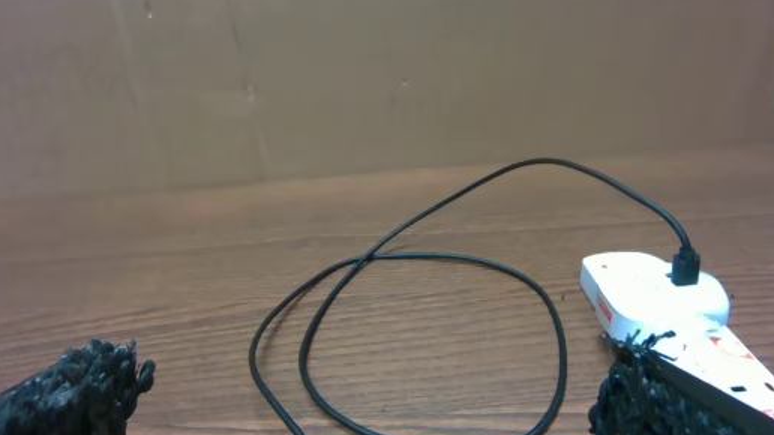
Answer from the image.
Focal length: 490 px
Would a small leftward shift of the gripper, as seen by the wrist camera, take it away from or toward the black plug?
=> away from
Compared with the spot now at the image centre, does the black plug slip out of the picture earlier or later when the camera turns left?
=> earlier
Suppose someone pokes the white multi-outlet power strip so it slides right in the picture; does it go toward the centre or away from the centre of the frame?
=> away from the centre
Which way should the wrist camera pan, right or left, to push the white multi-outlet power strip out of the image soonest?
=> left
